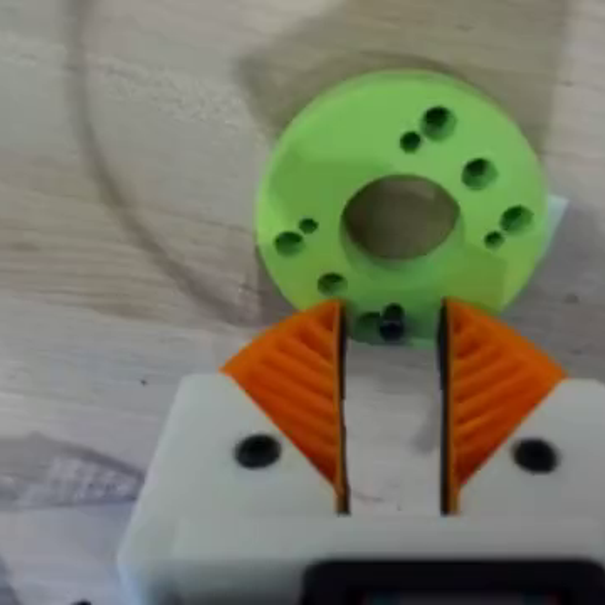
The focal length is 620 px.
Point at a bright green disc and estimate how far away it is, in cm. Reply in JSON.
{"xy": [400, 123], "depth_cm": 17.1}
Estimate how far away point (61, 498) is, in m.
0.275
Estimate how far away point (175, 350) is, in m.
0.234
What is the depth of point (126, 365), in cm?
23.8
